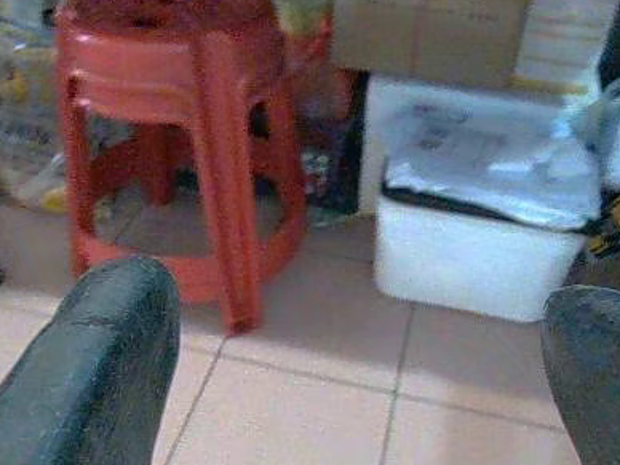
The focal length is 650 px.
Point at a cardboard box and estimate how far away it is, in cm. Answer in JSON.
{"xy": [427, 18], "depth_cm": 102.3}
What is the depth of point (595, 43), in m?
1.027
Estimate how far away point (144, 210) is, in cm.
123.7
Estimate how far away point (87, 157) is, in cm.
91.1
